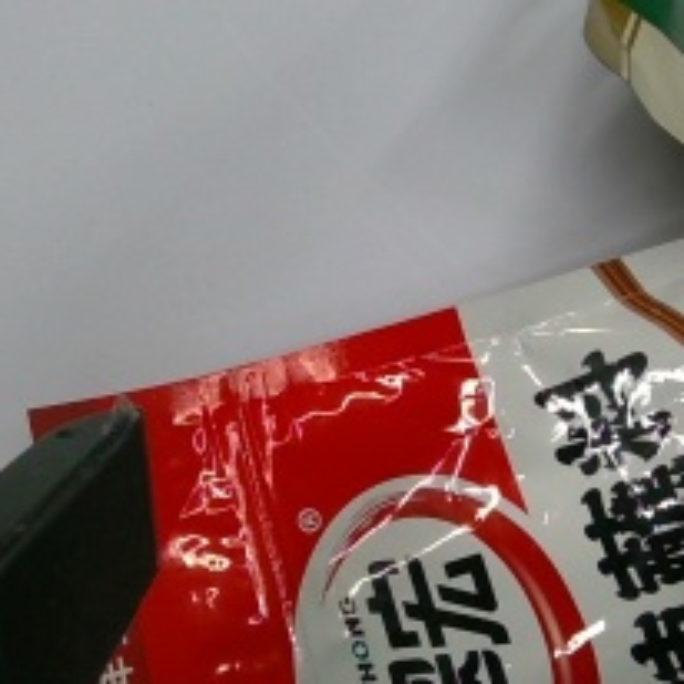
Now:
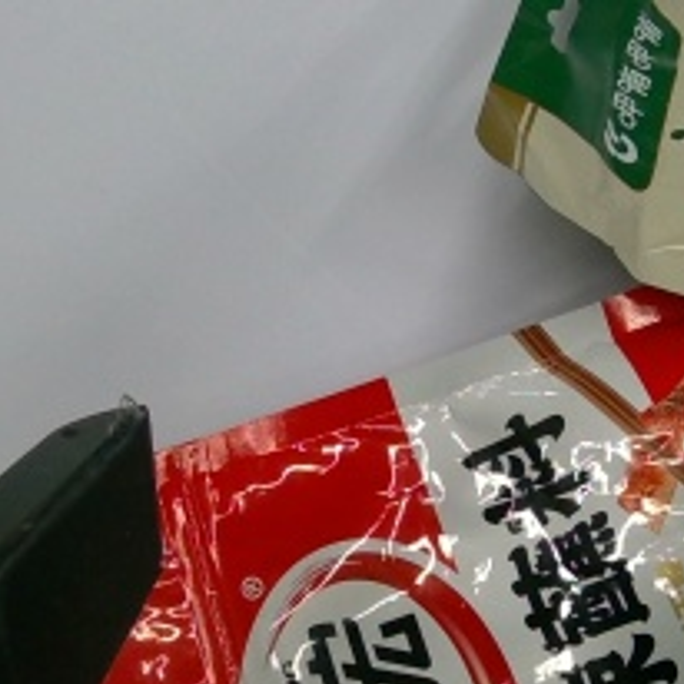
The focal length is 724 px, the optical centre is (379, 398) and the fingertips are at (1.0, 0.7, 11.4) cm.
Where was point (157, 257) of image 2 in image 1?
[209, 175]
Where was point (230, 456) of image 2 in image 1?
[289, 382]
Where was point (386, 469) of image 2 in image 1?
[454, 403]
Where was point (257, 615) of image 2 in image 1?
[313, 549]
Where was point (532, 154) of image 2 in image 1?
[637, 67]
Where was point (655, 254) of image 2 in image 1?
out of view
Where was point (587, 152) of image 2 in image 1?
out of view
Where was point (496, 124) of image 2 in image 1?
[600, 31]
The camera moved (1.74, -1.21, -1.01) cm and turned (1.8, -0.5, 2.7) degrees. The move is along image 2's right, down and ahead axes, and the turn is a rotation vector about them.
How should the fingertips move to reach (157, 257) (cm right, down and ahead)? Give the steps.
In image 1: (209, 175)
Lens distortion: small
Without the rotation = (209, 175) rotated by (-1.8, 0.5, -2.7) degrees = (207, 208)
Parallax in x = 207 - 157 = 50 px
Pixels from centre = 207 - 379 = -172 px
Depth = (focal length * move right - pixels from centre * move ahead) / parallax = (724 * 1.74 - (-172) * (-1.01)) / 50 = (1259.76 - 173.72) / 50 = 1086.04 / 50 = 21.7 cm
Right of the camera = (x - centre x) * depth / focal length = (157 - 379) * 21.7 / 724 = -6.7 cm
Down from the camera = (y - centre y) * depth / focal length = (257 - 398) * 21.7 / 724 = -4.2 cm
From the fingertips = (right, down, depth) - fingertips = (-6.7, -4.2, 21.7) - (1.0, 0.7, 11.4) = (-7.7, -4.9, 10.3) cm
Between the fingers? no
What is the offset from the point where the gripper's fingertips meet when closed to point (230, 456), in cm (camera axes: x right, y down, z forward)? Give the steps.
In image 1: (289, 382)
Lens distortion: small
Without the rotation = (289, 382) rotated by (-1.8, 0.5, -2.7) degrees = (295, 409)
Parallax in x = 295 - 230 = 65 px
Pixels from centre = 295 - 379 = -84 px
Depth = (focal length * move right - pixels from centre * move ahead) / parallax = (724 * 1.74 - (-84) * (-1.01)) / 65 = (1259.76 - 84.84) / 65 = 1174.92 / 65 = 18.1 cm
Right of the camera = (x - centre x) * depth / focal length = (230 - 379) * 18.1 / 724 = -3.7 cm
Down from the camera = (y - centre y) * depth / focal length = (456 - 398) * 18.1 / 724 = 1.5 cm
From the fingertips = (right, down, depth) - fingertips = (-3.7, 1.5, 18.1) - (1.0, 0.7, 11.4) = (-4.7, 0.8, 6.7) cm
Between the fingers? no
